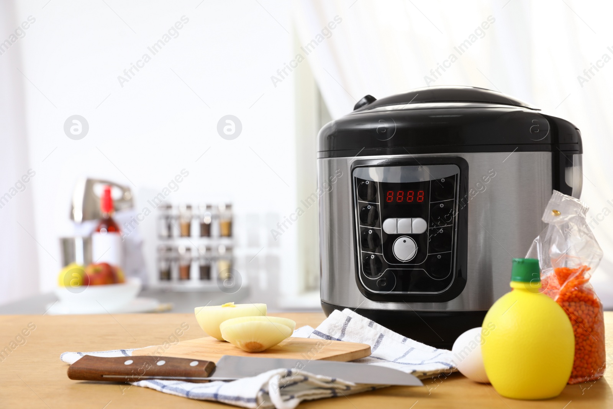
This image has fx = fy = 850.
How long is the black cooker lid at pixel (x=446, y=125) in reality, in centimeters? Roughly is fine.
Somewhere around 26 centimeters.
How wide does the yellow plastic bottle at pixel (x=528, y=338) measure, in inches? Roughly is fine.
It measures about 3 inches.
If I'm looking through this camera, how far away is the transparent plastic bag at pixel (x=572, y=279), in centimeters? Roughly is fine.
Roughly 75 centimeters.
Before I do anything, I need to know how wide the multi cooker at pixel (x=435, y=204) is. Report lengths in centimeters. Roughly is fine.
30 centimeters, roughly.
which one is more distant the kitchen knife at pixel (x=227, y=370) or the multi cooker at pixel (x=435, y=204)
I think the multi cooker.
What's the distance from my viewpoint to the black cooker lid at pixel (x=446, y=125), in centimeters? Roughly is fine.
The depth is 87 centimeters.
